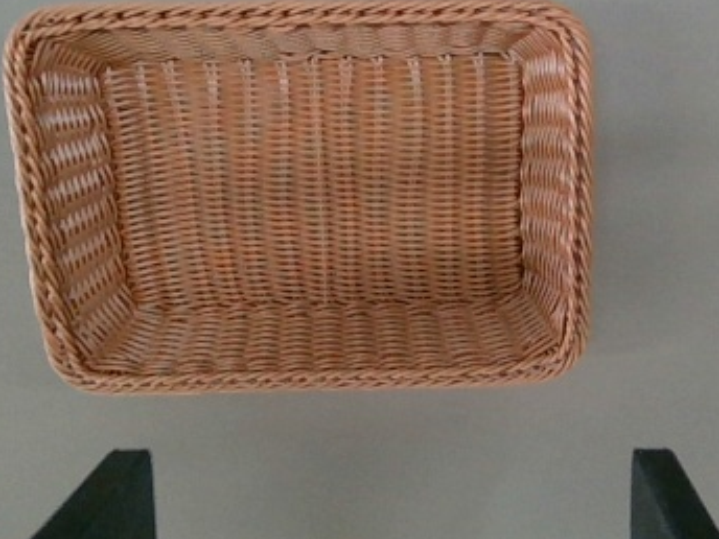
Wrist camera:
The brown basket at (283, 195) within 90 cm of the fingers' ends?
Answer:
Yes.
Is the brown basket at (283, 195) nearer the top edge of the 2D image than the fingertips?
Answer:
Yes.
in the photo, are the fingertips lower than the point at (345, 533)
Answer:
No.
